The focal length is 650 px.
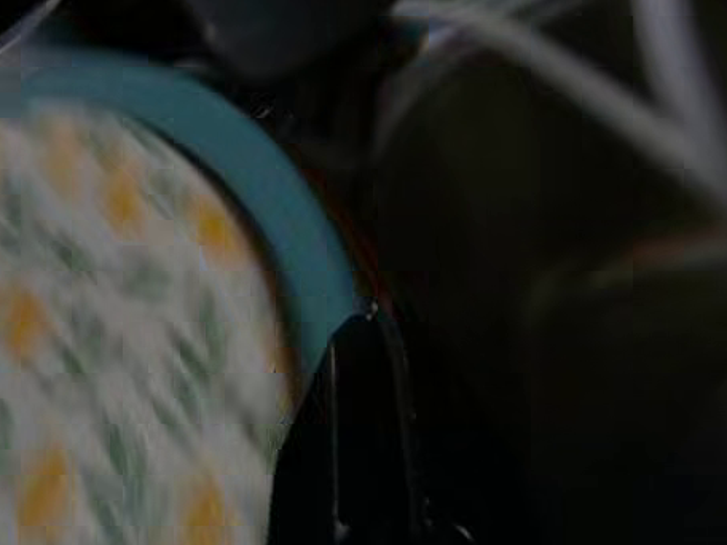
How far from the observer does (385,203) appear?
0.294 m

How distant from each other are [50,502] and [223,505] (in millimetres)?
40

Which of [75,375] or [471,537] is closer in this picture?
[471,537]

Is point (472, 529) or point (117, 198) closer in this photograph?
point (472, 529)

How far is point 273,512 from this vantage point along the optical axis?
0.074 m

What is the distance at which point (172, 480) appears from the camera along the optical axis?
128 millimetres

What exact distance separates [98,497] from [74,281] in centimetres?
4.9

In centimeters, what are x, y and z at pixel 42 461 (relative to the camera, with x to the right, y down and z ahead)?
(-6.9, 4.1, 13.8)

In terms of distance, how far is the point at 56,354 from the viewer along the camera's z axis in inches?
5.70

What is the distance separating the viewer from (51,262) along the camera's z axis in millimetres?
157

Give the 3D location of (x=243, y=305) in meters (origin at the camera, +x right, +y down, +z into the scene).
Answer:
(-0.023, 0.006, 0.126)

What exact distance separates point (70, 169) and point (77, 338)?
0.048 metres

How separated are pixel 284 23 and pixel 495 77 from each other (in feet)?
0.357

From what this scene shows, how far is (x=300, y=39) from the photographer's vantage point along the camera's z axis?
325mm

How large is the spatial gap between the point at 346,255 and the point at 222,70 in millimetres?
270

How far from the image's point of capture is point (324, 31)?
325mm

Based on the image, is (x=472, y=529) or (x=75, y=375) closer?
(x=472, y=529)

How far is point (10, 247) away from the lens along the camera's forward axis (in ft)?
0.547

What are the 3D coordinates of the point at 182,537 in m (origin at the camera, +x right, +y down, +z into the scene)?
(-0.035, 0.052, 0.128)

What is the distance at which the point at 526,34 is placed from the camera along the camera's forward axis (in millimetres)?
305

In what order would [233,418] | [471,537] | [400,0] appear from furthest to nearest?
[400,0]
[233,418]
[471,537]

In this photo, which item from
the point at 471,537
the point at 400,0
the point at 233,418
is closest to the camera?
the point at 471,537

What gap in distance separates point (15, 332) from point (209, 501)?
6.4cm
